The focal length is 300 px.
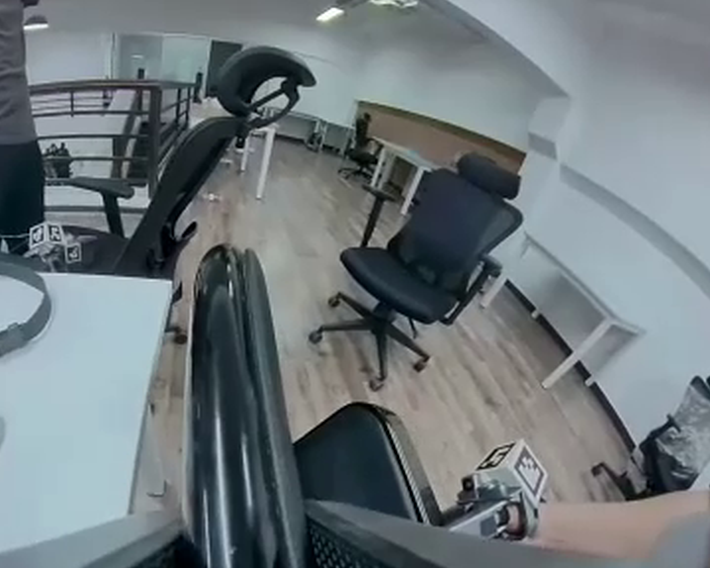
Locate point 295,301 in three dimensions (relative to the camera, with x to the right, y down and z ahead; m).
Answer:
(-0.343, 0.098, 1.751)

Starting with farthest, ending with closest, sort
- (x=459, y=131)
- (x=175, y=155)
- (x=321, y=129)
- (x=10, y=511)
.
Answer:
(x=321, y=129) → (x=459, y=131) → (x=175, y=155) → (x=10, y=511)

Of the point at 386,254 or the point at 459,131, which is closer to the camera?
the point at 386,254

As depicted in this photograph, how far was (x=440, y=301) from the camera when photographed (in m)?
1.41

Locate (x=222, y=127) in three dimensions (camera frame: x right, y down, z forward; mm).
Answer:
(-221, -300, 505)

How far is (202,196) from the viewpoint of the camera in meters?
2.63

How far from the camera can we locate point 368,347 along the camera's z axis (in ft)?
5.50

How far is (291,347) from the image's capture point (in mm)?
1430

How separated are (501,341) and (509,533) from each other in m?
2.37

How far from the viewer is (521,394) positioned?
6.395ft

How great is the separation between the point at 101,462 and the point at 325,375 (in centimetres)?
126.2

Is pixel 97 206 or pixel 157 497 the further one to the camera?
pixel 97 206

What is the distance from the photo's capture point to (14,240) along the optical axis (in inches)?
20.00

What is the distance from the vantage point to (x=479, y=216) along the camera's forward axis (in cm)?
162.3

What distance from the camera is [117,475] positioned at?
14.3 centimetres

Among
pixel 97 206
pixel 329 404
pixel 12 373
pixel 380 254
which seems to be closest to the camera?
pixel 12 373

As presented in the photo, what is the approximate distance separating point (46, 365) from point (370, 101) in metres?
7.29

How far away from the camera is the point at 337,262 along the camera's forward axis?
2.38 metres

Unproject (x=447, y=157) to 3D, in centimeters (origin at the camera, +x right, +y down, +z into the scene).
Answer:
(140.8, -186.7, 459.6)

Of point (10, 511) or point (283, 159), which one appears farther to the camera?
point (283, 159)

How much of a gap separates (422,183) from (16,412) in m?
4.86

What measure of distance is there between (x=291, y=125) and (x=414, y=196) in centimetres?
354.8

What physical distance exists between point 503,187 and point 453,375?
106.2 cm
